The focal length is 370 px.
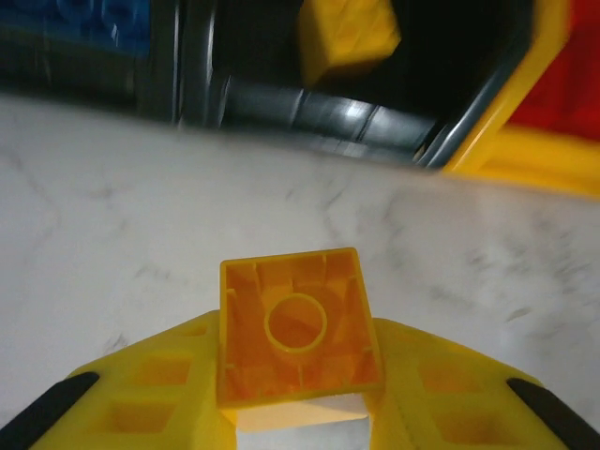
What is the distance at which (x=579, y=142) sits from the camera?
0.181m

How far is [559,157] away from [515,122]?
0.031 metres

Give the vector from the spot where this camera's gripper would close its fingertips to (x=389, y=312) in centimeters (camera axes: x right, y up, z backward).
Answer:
(4.9, -1.9, -10.5)

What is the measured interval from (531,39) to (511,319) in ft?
0.524

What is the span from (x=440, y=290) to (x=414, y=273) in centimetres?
1.9

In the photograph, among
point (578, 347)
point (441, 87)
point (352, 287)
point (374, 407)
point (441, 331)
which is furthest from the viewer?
point (578, 347)

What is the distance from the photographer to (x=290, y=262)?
89 mm

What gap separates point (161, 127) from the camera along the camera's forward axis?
0.173m

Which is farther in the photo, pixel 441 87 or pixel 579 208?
pixel 579 208

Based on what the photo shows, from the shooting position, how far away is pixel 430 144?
16.3 centimetres

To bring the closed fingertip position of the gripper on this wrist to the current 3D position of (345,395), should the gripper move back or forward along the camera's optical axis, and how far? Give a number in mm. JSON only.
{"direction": "back", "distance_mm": 25}

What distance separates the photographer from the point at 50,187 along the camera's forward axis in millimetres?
161

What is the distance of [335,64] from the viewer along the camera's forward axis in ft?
0.503

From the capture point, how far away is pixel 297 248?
18.8 centimetres

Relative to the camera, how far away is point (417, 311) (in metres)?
0.205

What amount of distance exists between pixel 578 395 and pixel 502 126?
0.619 ft

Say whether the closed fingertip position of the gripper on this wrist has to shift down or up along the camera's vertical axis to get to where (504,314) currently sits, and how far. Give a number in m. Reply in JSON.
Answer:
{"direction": "down", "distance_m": 0.025}

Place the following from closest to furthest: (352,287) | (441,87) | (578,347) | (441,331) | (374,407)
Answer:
(374,407)
(352,287)
(441,87)
(441,331)
(578,347)

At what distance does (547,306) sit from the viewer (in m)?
0.227

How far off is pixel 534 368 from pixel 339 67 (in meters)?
0.213

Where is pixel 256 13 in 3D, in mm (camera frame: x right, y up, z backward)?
(-21, 102, -178)

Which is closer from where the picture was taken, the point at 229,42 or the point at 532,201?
the point at 229,42

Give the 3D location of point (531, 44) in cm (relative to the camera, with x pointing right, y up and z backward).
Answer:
(8.3, 6.4, -13.0)

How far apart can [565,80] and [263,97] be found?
151mm

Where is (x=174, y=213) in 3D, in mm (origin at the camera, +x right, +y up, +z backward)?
(-59, 5, -174)

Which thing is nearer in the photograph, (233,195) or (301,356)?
(301,356)

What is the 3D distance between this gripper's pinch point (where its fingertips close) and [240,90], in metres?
0.094
